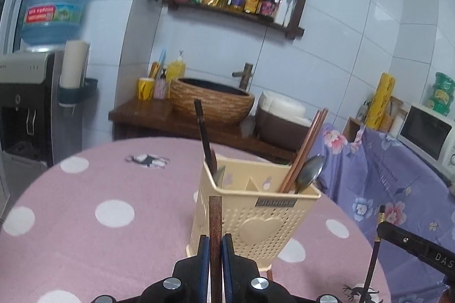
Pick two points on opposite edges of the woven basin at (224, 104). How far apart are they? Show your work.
True size ≈ 34.7 cm
Edges: (169, 91), (249, 112)
Size in pixels = √((249 − 169)² + (112 − 91)²) = 83 px
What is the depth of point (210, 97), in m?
0.792
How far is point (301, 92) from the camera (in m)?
1.168
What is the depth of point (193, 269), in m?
0.088
